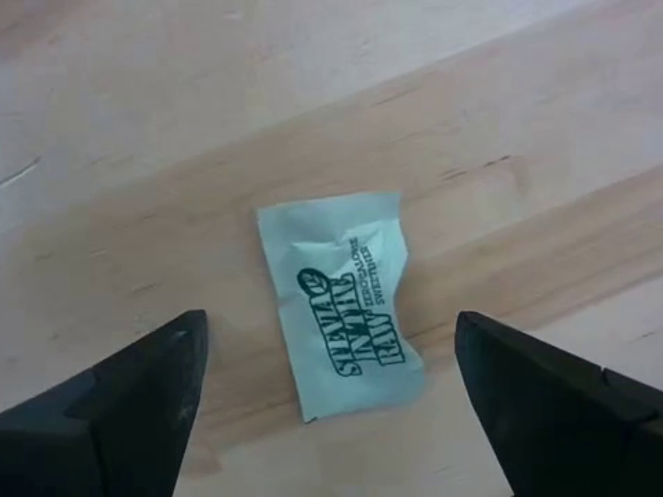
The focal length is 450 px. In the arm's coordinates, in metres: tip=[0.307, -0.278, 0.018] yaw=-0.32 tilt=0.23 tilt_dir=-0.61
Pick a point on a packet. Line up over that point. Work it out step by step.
Packet: at (333, 242)
Where the gripper would land: (330, 325)
Gap right in the image ≈ 0.000 m
Gap up in the image ≈ 0.021 m
Image right, in the arm's axes = (cos(yaw), sin(yaw)) = (cos(-0.32), sin(-0.32)) = (0.949, -0.315)
Image up, in the arm's axes = (-sin(yaw), cos(yaw)) = (0.315, 0.949)
Move = gap right × image right + gap up × image up = 0.000 × (0.949, -0.315) + 0.021 × (0.315, 0.949) = (0.007, 0.020) m
Goal = tip + move = (0.307, -0.278) + (0.007, 0.020) = (0.314, -0.258) m
Distance to move = √(0.007² + 0.020²) = 0.021 m
Lined up already (within 0.02 m)? 0.021 ≥ 0.02, so no
